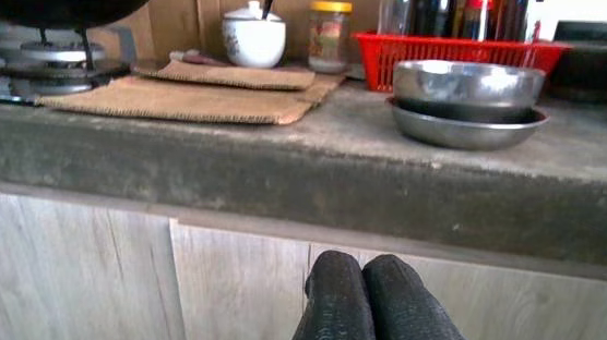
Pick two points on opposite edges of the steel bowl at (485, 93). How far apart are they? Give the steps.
Real size ≈ 13.5 cm
Endpoints: (393, 85), (537, 98)
Apparent size = √((537 − 393)² + (98 − 85)²) = 145 px
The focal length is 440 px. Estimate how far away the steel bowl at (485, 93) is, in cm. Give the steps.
Depth = focal length × real size / apparent size = 440 × 13.5 / 145 = 41.0 cm
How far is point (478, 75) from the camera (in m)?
0.390
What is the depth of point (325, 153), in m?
0.394
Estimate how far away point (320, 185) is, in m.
0.406
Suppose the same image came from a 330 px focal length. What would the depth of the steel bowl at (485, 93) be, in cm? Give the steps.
Depth = focal length × real size / apparent size = 330 × 13.5 / 145 = 30.7 cm
